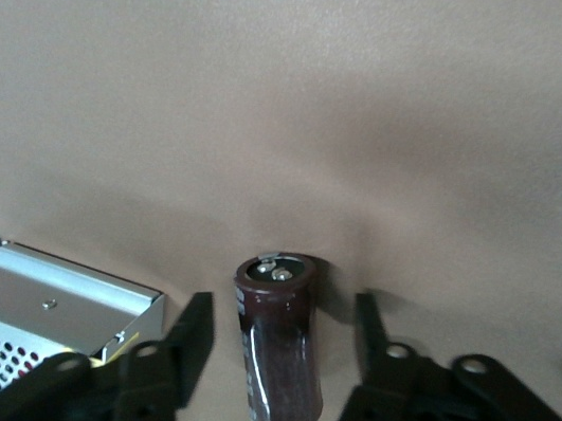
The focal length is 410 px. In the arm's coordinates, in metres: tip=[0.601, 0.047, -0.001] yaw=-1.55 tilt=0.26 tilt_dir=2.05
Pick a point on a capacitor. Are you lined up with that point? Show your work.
Capacitor: at (277, 337)
Going straight down, the gripper lands at: (282, 327)
Offset right in the image ≈ 0.006 m
Offset up in the image ≈ 0.013 m (as if seen from straight overhead; perspective puts the point's pixel below the landing spot)
Image right, in the arm's axes = (cos(yaw), sin(yaw)) = (cos(-1.55), sin(-1.55)) = (0.021, -1.000)
Image up, in the arm's axes = (-sin(yaw), cos(yaw)) = (1.000, 0.021)
Move = offset right · image right + offset up · image up = 0.006 · (0.021, -1.000) + 0.013 · (1.000, 0.021) = (0.013, -0.006) m
Goal = tip + move = (0.601, 0.047) + (0.013, -0.006) = (0.614, 0.041) m
Distance to move = √(0.013² + (-0.006)²) = 0.014 m
Lined up (within 0.02 m)? 0.014 < 0.02, so yes
